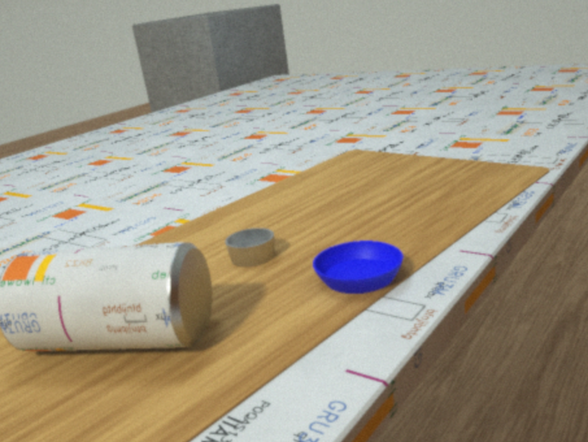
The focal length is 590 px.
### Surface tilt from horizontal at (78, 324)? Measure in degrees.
90 deg

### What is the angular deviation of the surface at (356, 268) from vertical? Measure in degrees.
90 deg

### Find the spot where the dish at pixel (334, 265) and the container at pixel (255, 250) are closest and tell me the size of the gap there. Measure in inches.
2 inches

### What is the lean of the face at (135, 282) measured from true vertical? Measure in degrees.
42 deg

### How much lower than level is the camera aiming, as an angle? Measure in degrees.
21 deg

